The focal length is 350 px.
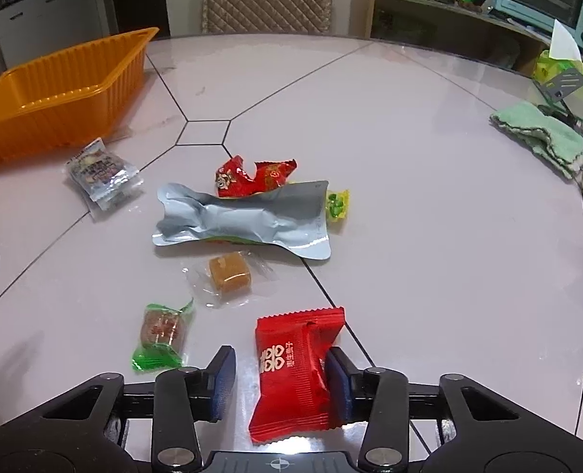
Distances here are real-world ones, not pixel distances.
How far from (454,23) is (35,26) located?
2518 mm

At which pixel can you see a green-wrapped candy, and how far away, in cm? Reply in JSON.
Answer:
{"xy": [160, 335], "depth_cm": 16.9}

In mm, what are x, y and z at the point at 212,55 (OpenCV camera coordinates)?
(-119, -284, 489)

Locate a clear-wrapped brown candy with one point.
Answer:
[229,276]

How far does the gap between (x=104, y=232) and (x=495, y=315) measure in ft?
0.923

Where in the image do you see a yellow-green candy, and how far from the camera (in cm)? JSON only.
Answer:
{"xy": [337, 204], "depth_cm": 24.4}

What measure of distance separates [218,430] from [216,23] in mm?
1247

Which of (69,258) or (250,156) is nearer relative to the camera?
(69,258)

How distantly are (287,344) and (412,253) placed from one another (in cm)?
11.9

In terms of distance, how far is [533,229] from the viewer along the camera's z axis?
25.6 centimetres

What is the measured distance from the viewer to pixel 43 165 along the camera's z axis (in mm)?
302

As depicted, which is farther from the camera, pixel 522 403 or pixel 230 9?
pixel 230 9

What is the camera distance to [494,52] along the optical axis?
107.5 centimetres

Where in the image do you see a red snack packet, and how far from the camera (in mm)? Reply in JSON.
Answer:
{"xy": [297, 369], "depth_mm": 149}

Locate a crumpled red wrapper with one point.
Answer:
(254, 176)

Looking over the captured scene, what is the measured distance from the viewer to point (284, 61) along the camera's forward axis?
1.516 feet

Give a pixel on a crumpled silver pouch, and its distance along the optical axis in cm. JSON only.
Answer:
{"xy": [242, 221], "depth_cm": 21.6}

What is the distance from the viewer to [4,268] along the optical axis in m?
0.214

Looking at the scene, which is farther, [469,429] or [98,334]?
[98,334]

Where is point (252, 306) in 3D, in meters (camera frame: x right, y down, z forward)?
(-0.022, 0.041, 0.202)

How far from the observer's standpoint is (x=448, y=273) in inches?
8.72

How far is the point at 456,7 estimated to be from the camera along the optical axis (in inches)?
32.46

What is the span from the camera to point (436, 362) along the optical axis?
0.179 metres
